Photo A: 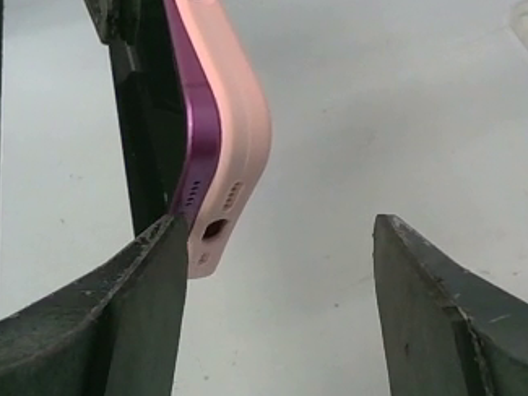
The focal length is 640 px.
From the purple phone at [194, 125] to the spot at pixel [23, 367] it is 80 millimetres.
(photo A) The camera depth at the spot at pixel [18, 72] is 514 millimetres.
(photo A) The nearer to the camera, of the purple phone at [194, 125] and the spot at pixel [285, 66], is the purple phone at [194, 125].
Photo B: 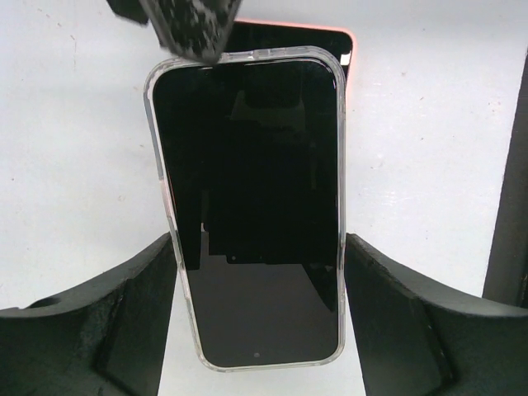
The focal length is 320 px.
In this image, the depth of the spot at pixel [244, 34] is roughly 266 millimetres.
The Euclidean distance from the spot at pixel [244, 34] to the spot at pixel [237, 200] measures 190 millimetres.
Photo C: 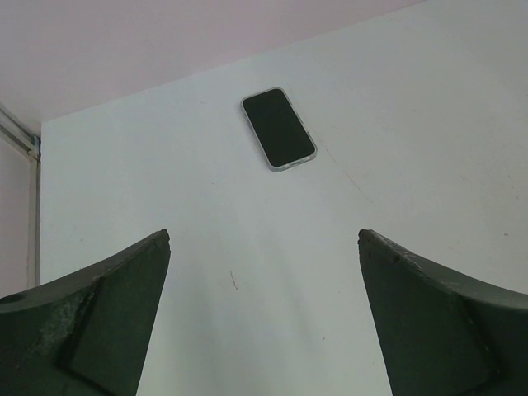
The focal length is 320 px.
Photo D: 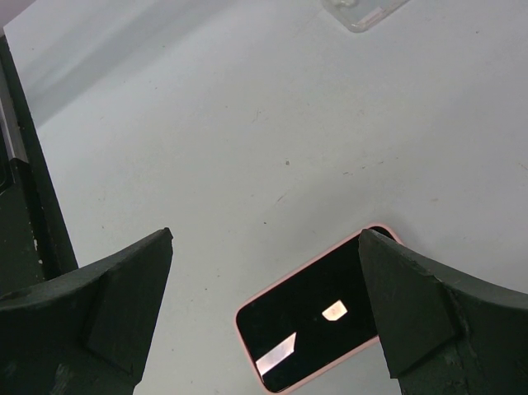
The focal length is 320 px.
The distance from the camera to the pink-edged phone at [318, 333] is 247 millimetres.
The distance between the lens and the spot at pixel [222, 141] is 348 millimetres.
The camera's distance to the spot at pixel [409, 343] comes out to 97 millimetres.
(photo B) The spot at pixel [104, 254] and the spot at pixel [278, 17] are 278 millimetres apart.
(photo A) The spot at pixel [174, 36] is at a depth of 145 millimetres.
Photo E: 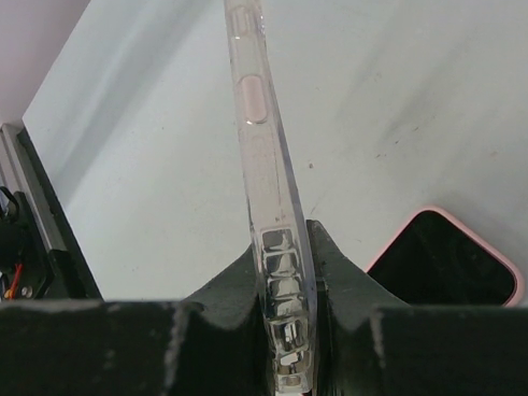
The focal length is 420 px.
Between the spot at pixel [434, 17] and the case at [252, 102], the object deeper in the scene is the spot at pixel [434, 17].
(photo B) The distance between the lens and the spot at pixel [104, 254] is 327 millimetres.
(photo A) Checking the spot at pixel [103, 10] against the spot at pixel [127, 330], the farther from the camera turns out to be the spot at pixel [103, 10].
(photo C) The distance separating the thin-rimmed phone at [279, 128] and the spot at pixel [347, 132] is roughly 104 millimetres.
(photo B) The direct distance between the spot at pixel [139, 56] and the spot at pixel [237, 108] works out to 225 millimetres.
